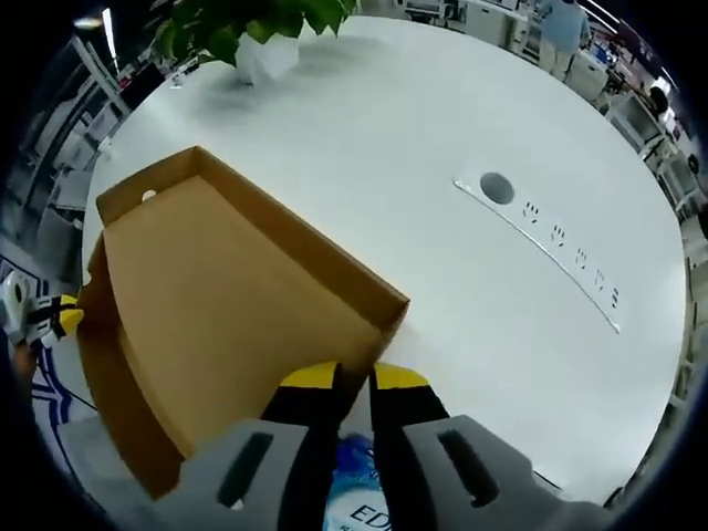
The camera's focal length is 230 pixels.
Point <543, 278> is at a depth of 16.9 cm.
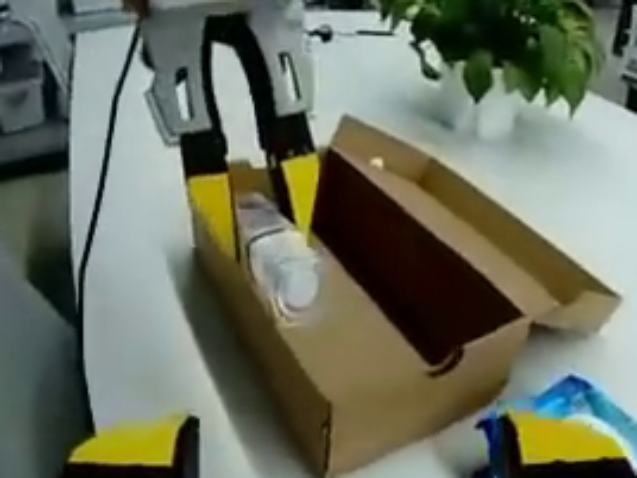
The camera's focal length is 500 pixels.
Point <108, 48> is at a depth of 126.1 cm.
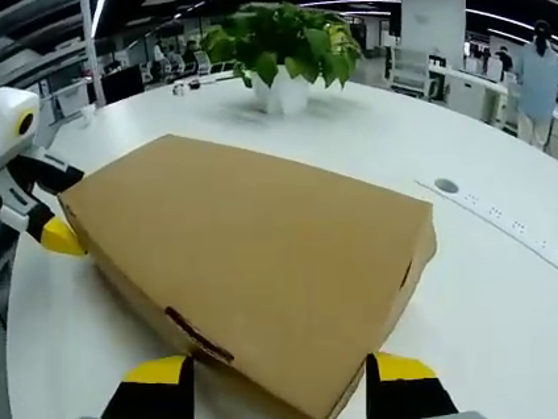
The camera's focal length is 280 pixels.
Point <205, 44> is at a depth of 59.1 cm.
